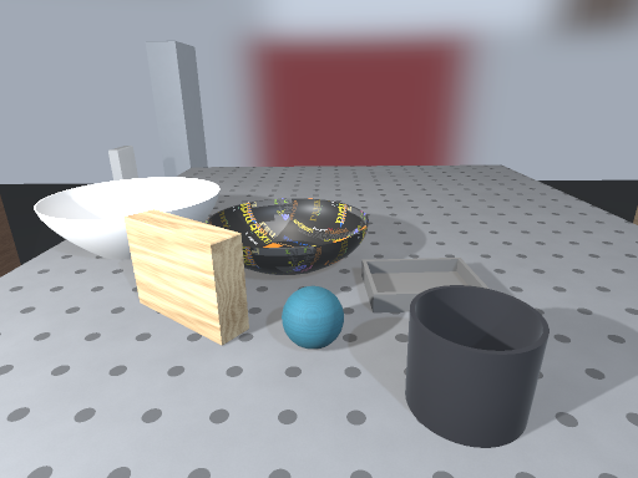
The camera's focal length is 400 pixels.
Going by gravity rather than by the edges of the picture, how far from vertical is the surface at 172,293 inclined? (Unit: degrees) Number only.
0
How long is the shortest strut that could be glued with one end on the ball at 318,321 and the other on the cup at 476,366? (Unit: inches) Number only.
1.8
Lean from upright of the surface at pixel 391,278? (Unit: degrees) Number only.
88
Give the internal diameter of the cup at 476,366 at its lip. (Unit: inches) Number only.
2.3
